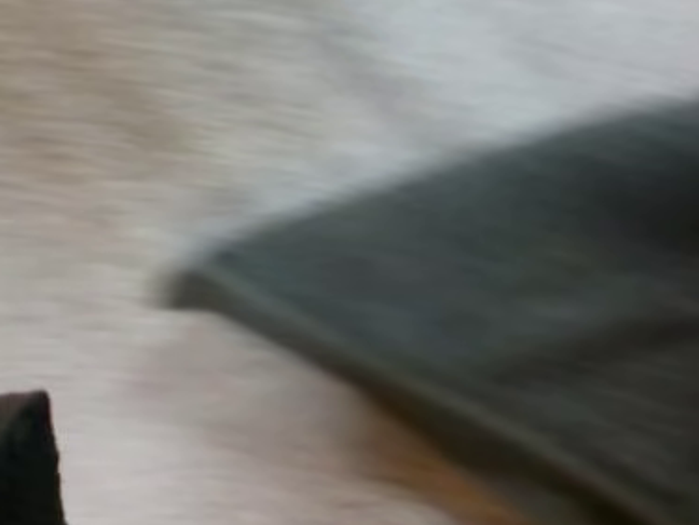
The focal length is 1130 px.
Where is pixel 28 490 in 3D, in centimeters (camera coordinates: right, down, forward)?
(-2.8, 2.0, 10.2)

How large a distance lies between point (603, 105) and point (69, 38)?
134mm

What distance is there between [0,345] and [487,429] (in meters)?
0.12

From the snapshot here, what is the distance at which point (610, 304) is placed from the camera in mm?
238

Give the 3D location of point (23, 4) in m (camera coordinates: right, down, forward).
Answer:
(-0.084, -0.067, 0.291)

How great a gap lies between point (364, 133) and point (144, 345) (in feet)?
0.23

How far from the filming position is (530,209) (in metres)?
0.25

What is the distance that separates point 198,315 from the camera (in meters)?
0.26

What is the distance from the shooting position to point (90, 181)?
0.28 m

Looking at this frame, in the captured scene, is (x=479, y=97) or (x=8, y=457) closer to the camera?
(x=8, y=457)

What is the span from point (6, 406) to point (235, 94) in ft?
0.58

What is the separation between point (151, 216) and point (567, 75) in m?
0.10

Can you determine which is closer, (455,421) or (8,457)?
(8,457)

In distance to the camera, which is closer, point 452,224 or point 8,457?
point 8,457

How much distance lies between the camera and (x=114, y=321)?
268 mm

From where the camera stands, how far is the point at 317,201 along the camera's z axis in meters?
0.26

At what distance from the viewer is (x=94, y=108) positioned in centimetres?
28.0

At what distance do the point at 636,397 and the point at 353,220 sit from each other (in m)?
0.07

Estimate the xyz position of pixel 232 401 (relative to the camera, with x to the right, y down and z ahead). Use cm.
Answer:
(-2.6, 3.1, 25.7)

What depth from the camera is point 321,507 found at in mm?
247

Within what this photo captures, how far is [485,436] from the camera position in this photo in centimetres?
24.0
